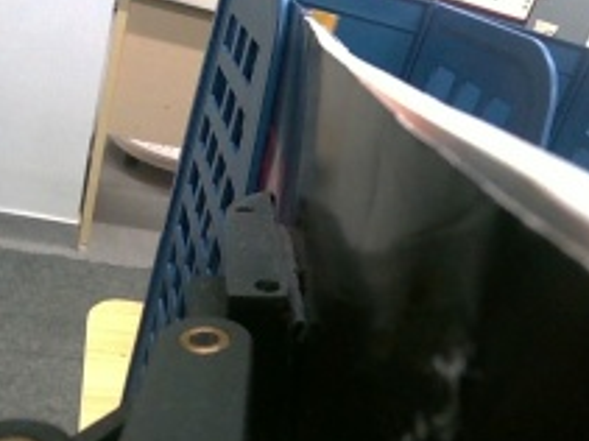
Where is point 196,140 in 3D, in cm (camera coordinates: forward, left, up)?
(22.5, 3.7, 3.0)

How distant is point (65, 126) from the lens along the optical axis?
141.0 centimetres

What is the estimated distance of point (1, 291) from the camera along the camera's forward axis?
131.5 cm

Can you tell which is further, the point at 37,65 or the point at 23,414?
the point at 37,65

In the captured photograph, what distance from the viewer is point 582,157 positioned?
0.893ft

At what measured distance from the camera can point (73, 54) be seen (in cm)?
132.7

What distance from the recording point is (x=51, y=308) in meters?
1.323

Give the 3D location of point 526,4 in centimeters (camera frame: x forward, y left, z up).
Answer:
(194.0, -71.1, 67.2)

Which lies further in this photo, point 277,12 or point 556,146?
point 556,146

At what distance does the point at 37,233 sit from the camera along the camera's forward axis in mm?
1512

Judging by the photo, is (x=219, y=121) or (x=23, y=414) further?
(x=23, y=414)

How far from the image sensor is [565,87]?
283 mm

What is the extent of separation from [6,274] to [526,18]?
66.95 inches

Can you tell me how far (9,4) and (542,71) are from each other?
133.1cm

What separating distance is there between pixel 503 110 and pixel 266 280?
138 millimetres

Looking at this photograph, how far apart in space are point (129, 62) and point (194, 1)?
0.696ft

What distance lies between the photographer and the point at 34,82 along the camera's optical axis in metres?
1.339

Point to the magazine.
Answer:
(531,364)
